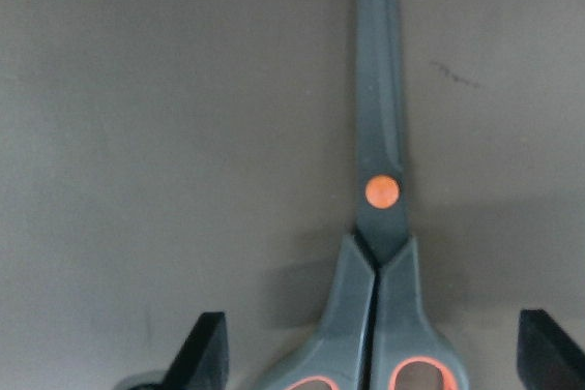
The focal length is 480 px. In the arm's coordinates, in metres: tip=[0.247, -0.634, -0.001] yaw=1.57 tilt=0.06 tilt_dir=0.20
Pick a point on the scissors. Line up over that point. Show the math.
Scissors: at (374, 330)
Where the gripper would land: (368, 354)
Error right in the picture ≈ 0.003 m
Error up in the picture ≈ 0.006 m
Picture right, in the arm's axes = (cos(yaw), sin(yaw)) = (cos(1.57), sin(1.57)) = (0.001, 1.000)
Picture up, in the arm's axes = (-sin(yaw), cos(yaw)) = (-1.000, 0.001)
Move = error right * picture right + error up * picture up = 0.003 * (0.001, 1.000) + 0.006 * (-1.000, 0.001) = (-0.006, 0.003) m
Goal = tip + move = (0.247, -0.634) + (-0.006, 0.003) = (0.241, -0.631) m
Distance to move = sqrt((-0.006)^2 + 0.003^2) = 0.007 m
Already lined up (within 0.02 m)? 0.007 < 0.02, so yes
